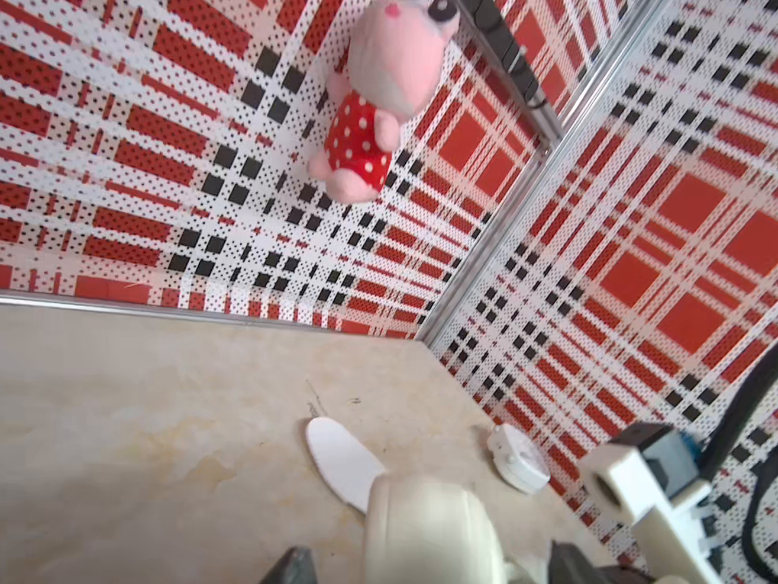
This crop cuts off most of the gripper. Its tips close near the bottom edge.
- forward TCP travel left to the white insole at (341, 460): 260 mm
- left or right from the fingertips to the white insole at (341, 460): left
